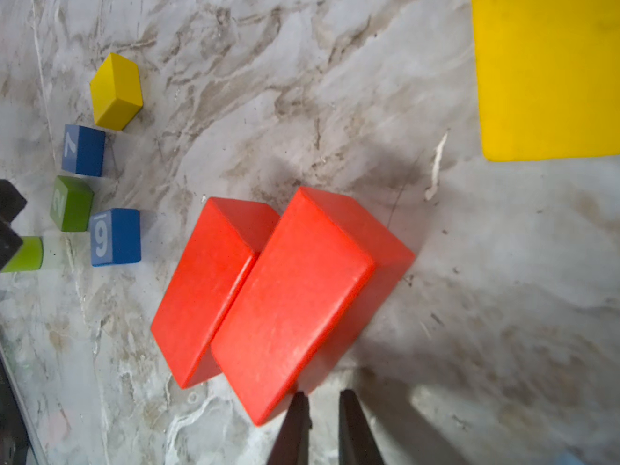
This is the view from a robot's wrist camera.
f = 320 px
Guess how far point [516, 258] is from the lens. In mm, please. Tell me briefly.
About 78 mm from the camera.
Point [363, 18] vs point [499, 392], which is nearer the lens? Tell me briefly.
Should be point [499, 392].
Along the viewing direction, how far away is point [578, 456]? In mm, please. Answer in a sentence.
The camera is 70 mm from point [578, 456].
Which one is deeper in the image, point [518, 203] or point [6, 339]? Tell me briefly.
point [6, 339]
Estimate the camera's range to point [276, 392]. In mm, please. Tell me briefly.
Roughly 86 mm.
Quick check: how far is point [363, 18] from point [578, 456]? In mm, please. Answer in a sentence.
It comes to 129 mm.
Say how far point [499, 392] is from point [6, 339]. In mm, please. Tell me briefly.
approx 496 mm
